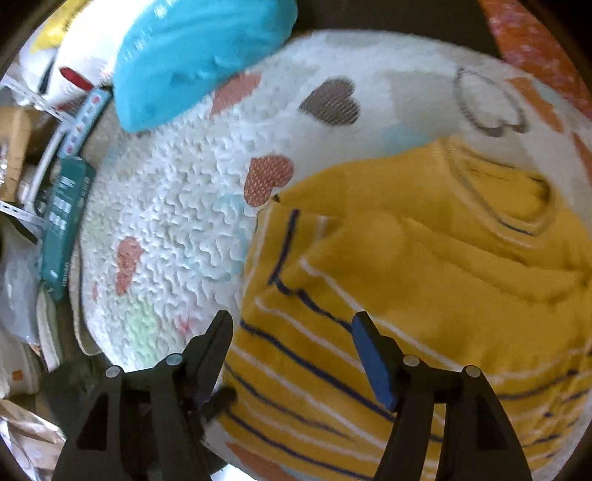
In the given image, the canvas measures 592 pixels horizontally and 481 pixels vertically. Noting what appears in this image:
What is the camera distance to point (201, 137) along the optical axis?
0.915 ft

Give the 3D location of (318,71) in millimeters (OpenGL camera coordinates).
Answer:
(34, 242, -228)

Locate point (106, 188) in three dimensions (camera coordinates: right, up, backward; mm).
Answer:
(-395, 141, -348)

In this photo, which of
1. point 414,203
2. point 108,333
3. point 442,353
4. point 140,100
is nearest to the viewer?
point 442,353

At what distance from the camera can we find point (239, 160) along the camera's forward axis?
0.248 m

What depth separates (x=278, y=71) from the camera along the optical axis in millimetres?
250

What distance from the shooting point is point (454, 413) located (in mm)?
49

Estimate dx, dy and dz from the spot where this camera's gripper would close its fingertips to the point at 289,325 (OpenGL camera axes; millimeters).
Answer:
(-3, -14, -29)

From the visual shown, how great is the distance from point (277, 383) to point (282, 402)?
17 mm

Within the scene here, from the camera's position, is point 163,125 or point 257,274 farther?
point 163,125

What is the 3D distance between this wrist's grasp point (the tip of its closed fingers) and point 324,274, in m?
0.041

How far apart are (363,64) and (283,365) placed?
0.345 meters

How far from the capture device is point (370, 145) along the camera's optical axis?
0.630 ft

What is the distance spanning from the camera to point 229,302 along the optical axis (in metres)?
0.214

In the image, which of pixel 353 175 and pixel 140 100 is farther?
pixel 140 100

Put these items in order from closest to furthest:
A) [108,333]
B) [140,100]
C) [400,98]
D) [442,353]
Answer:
1. [442,353]
2. [400,98]
3. [140,100]
4. [108,333]

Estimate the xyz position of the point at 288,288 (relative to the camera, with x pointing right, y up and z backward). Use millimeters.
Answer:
(-3, -24, -162)

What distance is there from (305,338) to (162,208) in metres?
0.260

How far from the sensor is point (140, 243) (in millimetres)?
283

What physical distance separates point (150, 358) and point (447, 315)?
1.088 ft

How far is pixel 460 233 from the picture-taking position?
13.7 cm

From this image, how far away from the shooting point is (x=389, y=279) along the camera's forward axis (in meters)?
0.143

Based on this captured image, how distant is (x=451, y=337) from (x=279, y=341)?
124mm

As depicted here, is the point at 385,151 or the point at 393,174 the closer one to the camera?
the point at 393,174

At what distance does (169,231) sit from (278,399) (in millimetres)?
237

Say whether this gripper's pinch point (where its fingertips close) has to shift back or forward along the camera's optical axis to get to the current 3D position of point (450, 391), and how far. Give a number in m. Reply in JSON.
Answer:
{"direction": "back", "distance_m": 0.073}

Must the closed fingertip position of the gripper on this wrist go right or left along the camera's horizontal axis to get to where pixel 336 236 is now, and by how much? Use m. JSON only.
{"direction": "right", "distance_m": 0.029}
